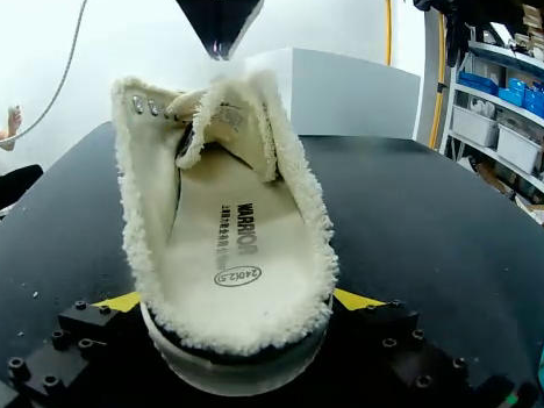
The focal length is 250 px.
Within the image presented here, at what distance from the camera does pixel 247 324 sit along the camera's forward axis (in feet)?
0.199

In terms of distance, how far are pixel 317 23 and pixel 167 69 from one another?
999 millimetres

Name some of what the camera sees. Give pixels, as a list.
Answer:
- tongue (222, 121)

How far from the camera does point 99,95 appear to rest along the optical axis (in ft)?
3.605

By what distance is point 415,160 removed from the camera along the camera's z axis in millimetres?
329

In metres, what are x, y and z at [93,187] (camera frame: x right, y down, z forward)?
(-0.184, -0.018, 0.204)

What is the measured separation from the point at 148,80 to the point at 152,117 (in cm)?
140.9

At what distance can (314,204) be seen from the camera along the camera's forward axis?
9.3 cm

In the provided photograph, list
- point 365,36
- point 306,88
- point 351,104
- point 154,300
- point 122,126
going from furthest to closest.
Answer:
1. point 365,36
2. point 351,104
3. point 306,88
4. point 122,126
5. point 154,300

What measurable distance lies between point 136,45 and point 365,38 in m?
1.512

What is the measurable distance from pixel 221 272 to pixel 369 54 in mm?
1882

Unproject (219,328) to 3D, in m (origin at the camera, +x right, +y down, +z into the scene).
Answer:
(-0.014, 0.034, 0.059)

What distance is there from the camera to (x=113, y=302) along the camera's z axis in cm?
7.6

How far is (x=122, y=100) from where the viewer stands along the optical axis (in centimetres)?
9.7

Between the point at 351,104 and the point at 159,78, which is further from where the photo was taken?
the point at 159,78

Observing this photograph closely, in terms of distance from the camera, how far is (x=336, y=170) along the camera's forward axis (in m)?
0.265

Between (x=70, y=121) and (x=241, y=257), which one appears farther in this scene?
(x=70, y=121)

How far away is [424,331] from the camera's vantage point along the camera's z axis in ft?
0.316
